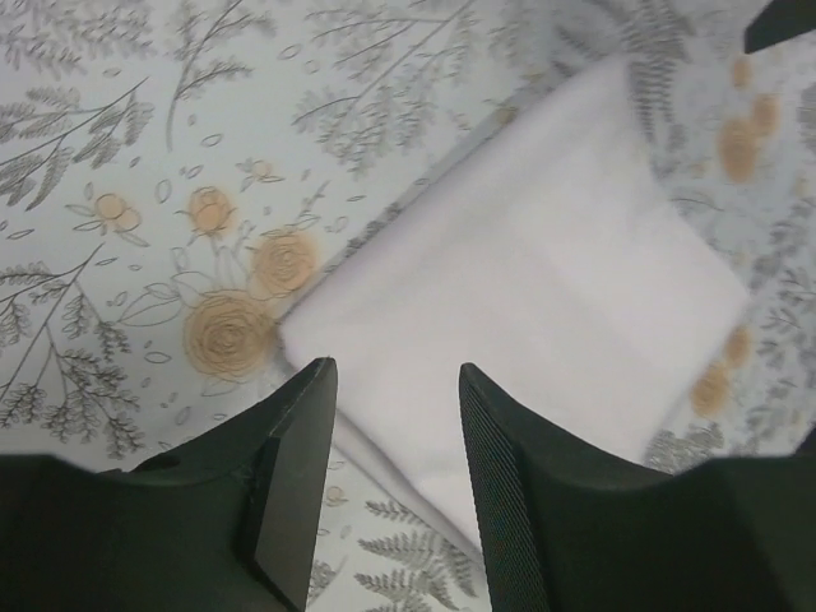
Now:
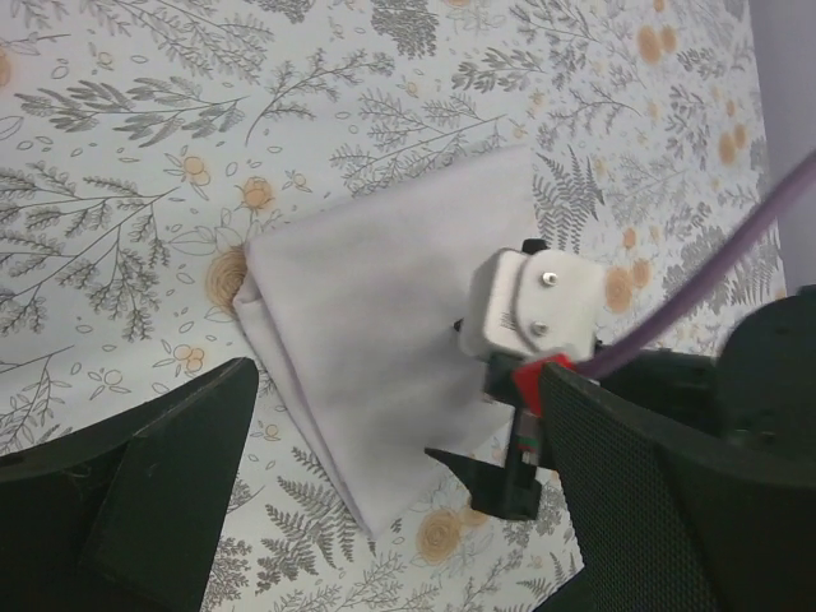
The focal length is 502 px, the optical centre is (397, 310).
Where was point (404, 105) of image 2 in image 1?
[374, 2]
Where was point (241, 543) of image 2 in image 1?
out of view
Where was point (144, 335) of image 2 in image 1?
[135, 446]
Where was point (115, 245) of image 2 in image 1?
[51, 351]
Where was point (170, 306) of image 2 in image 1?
[152, 399]
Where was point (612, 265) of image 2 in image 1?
[723, 120]
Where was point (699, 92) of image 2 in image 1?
out of view
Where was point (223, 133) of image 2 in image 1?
[133, 145]
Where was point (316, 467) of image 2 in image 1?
[402, 513]
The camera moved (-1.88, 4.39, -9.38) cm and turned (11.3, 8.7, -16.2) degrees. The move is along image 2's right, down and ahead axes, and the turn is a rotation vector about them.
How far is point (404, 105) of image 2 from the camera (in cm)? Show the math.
In image 1: (374, 2)
Lens distortion: small
Without the rotation = (374, 2) rotated by (-11.3, -8.7, 16.2) degrees = (370, 118)
Parallax in x = 370 - 404 = -34 px
Pixels from centre = 370 - 397 = -27 px
Depth = (focal length * move right - pixels from centre * move ahead) / parallax = (502 * (-1.88) - (-27) * (-9.38)) / (-34) = (-943.76 - 253.26) / (-34) = -1197.02 / (-34) = 35.2 cm
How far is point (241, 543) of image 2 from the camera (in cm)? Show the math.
In image 1: out of view, so can't triangulate
Depth by eye: about 29.9 cm
